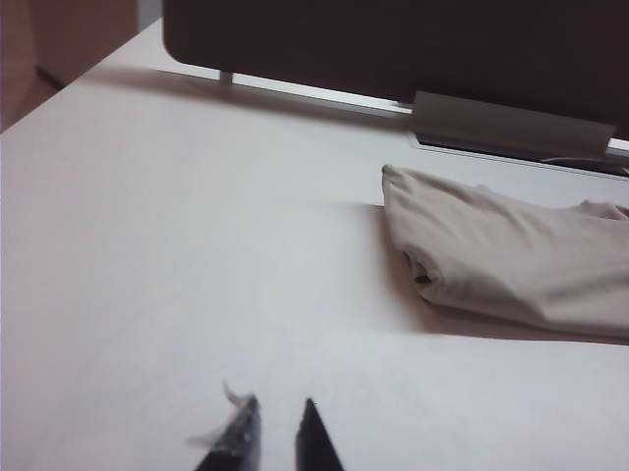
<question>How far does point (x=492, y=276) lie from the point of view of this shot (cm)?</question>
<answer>Around 36.7 cm</answer>
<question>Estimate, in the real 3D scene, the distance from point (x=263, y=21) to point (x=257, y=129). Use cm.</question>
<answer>Around 19.6 cm</answer>
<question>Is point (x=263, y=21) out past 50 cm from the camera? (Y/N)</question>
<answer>Y</answer>
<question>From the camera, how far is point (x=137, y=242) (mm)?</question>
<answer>Around 383 mm</answer>
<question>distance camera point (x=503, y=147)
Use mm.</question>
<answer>Around 739 mm</answer>
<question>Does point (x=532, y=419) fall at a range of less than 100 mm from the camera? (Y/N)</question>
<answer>N</answer>
